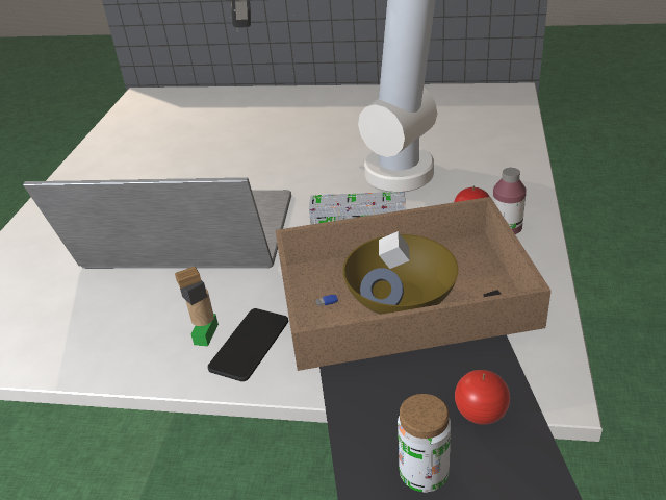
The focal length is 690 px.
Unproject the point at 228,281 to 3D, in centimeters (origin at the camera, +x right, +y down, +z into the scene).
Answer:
(-18.1, 5.5, 119.9)

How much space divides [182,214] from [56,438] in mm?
1163

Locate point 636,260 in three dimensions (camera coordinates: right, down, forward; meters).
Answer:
(1.041, 0.038, 2.380)

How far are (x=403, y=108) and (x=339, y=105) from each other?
449mm

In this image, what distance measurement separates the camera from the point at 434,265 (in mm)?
1141

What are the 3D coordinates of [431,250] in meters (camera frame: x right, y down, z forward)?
(0.162, 0.001, 1.145)

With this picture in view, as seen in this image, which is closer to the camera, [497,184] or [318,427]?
[497,184]

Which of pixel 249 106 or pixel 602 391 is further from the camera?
pixel 602 391

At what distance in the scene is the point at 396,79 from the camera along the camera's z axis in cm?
126.4

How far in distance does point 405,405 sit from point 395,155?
0.674 metres

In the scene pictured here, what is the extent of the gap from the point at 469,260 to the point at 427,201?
204 mm

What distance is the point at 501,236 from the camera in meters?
1.161

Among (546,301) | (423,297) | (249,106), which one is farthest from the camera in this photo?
(249,106)

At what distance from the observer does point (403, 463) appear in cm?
82.5

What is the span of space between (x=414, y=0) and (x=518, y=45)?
621 millimetres

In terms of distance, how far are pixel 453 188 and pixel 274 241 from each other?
15.03 inches

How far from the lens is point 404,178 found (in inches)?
53.68

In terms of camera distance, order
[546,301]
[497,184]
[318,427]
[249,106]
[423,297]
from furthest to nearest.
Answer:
1. [318,427]
2. [249,106]
3. [497,184]
4. [423,297]
5. [546,301]

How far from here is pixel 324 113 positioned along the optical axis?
1699 mm

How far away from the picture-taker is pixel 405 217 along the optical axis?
1.197 metres

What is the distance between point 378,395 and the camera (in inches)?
38.13

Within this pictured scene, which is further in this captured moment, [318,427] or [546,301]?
[318,427]

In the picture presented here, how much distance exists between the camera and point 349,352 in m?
1.014
